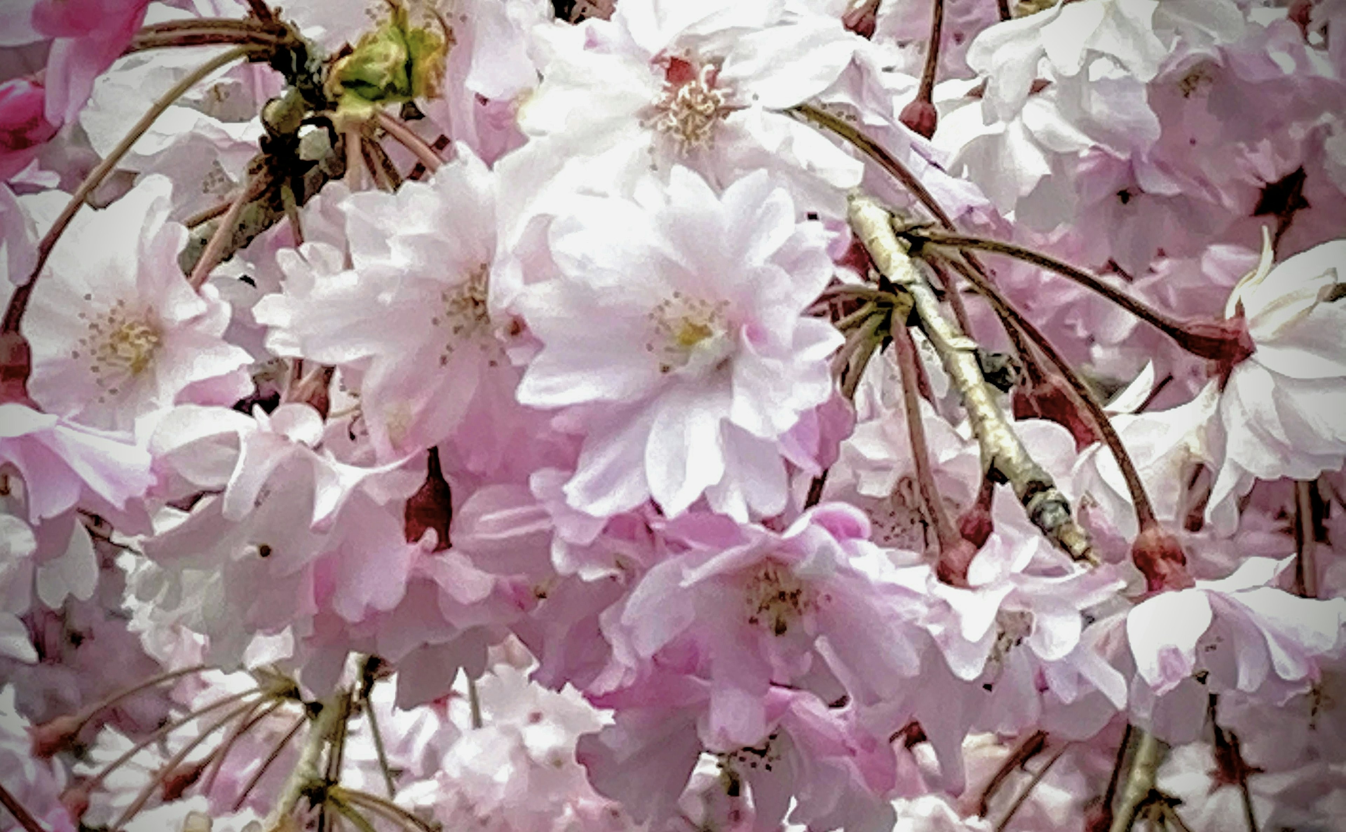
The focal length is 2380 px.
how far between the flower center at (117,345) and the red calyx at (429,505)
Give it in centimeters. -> About 4.7 centimeters apart.
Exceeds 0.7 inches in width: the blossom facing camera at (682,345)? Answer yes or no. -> yes
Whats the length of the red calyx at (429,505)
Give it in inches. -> 0.5 inches end to end.
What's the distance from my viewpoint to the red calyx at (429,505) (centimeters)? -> Roughly 29.2 centimeters from the viewpoint.
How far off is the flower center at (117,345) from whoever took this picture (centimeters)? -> 30.4 centimeters, roughly.
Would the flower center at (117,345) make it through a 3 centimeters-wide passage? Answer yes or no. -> yes
